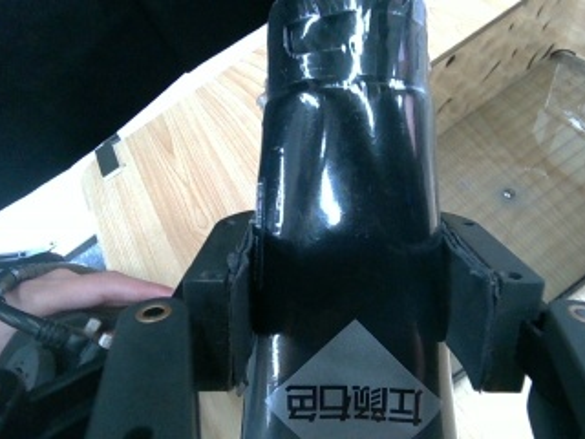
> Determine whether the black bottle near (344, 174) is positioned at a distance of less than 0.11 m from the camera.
yes
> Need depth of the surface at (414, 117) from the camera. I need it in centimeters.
Somewhere near 8.3 cm.
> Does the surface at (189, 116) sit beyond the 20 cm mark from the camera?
yes
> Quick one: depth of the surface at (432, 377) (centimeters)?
8.0 cm from the camera.
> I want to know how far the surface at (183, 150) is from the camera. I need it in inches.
Looks like 15.9 in.
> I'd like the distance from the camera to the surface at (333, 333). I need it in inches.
Its depth is about 3.1 in.
